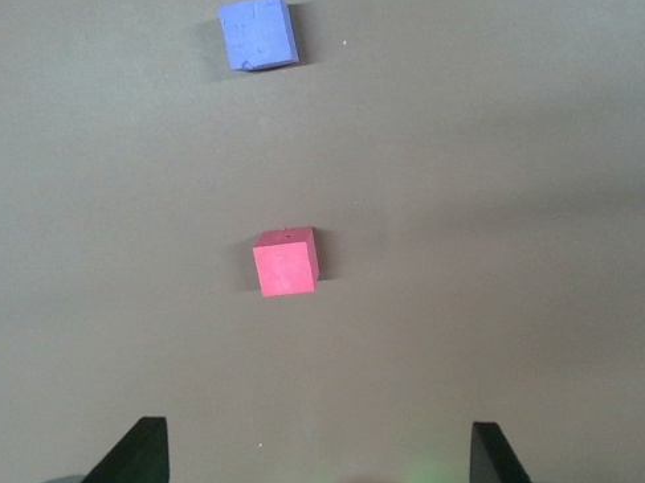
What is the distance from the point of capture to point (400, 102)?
56.4 cm

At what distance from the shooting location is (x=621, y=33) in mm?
526

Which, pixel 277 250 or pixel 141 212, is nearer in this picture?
pixel 277 250

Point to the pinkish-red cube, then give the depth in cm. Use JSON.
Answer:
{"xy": [285, 263], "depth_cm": 56.7}

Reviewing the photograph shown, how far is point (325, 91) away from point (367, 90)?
46 millimetres

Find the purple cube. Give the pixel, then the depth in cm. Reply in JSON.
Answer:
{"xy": [257, 35], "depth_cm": 50.2}

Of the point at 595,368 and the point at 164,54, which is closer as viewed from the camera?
the point at 164,54

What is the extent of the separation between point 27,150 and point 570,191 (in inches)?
24.74

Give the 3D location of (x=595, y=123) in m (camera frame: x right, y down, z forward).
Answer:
(0.303, -0.131, 0.553)

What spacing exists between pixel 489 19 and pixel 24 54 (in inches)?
19.77

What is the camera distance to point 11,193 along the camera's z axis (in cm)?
62.9

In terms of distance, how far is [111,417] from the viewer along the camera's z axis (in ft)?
2.342

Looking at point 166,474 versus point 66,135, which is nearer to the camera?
point 166,474

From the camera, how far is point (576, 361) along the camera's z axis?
639 mm

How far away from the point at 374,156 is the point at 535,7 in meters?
0.228

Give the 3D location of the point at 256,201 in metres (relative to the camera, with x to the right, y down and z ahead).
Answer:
(-0.077, -0.046, 0.610)

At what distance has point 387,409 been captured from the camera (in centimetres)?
68.0

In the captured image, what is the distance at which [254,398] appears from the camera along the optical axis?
0.689 metres

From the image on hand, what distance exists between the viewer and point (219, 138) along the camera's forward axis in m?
0.591
